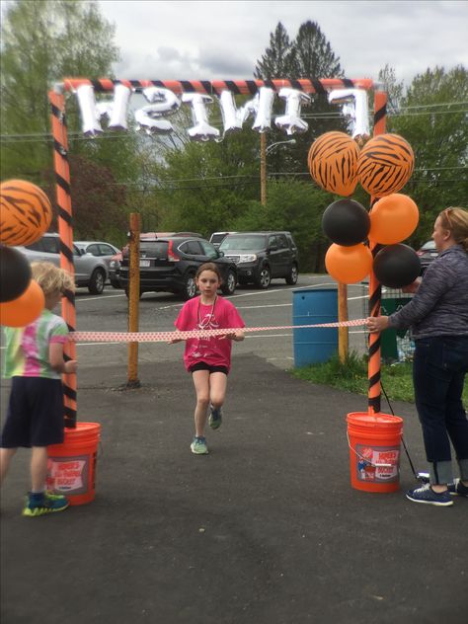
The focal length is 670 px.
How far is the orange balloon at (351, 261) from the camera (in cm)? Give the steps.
Opposite edges: (324, 263), (372, 263)
Actual span ~ 31.9 cm
Apparent span = 372 - 324 = 48 px
Depth = focal length * actual span / apparent span = 670 * 31.9 / 48 = 445.3 cm
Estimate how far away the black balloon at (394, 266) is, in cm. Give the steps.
Opposite edges: (373, 266), (420, 266)
Actual span ~ 30.7 cm
Apparent span = 420 - 373 = 47 px
Depth = focal length * actual span / apparent span = 670 * 30.7 / 47 = 437.6 cm
